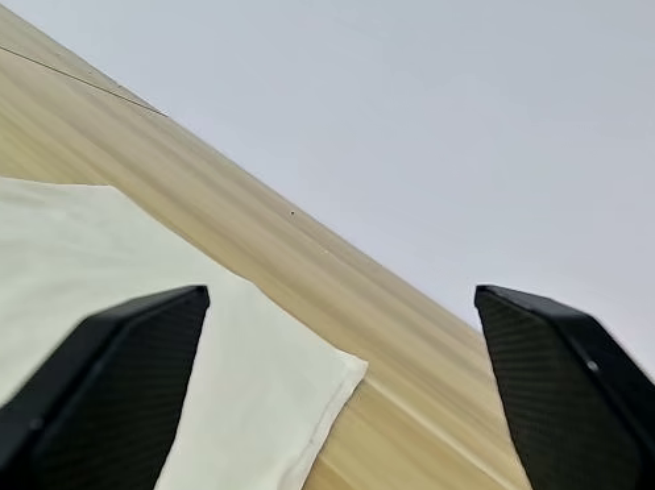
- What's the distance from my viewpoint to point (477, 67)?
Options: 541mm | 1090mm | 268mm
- 541mm
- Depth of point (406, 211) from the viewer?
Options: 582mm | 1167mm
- 582mm
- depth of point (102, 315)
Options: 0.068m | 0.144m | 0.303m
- 0.068m
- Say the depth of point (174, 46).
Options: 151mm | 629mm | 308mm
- 629mm
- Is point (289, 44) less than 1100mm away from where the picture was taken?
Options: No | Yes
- Yes
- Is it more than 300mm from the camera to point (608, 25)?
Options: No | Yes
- Yes
